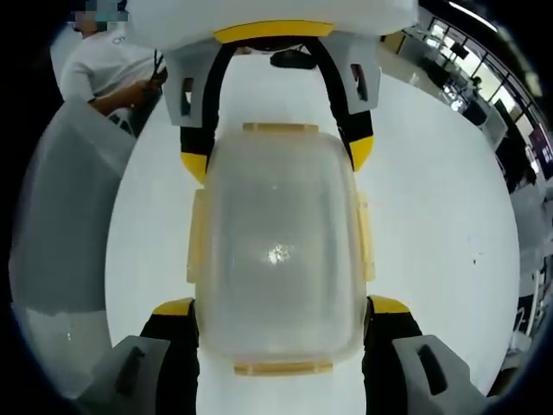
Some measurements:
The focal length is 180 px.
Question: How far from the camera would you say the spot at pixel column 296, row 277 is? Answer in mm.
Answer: 113 mm

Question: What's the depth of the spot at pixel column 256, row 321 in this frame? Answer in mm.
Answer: 103 mm

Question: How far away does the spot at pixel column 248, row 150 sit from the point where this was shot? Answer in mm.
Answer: 139 mm

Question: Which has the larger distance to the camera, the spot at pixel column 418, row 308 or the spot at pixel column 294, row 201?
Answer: the spot at pixel column 418, row 308

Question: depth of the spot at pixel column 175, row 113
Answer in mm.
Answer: 94 mm

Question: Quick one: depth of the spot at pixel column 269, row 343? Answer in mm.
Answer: 98 mm

